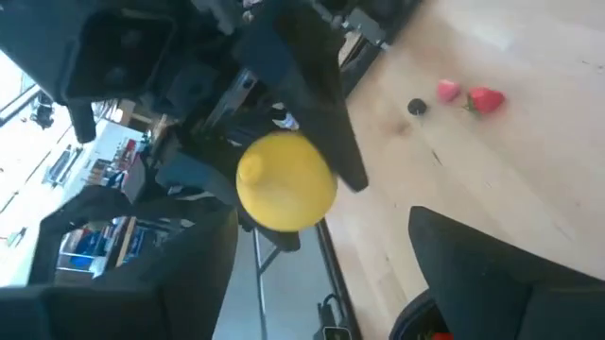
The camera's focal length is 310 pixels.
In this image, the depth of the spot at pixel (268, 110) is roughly 19 cm.
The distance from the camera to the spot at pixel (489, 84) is 38 cm.
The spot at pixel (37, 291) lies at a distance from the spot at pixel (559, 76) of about 42 cm.
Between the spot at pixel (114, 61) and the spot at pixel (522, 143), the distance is 37 cm.
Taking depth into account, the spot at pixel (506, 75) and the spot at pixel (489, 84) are 2 cm apart.
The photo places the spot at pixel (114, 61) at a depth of 12 cm.
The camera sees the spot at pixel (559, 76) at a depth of 31 cm.
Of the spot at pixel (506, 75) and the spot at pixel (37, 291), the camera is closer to the spot at pixel (37, 291).
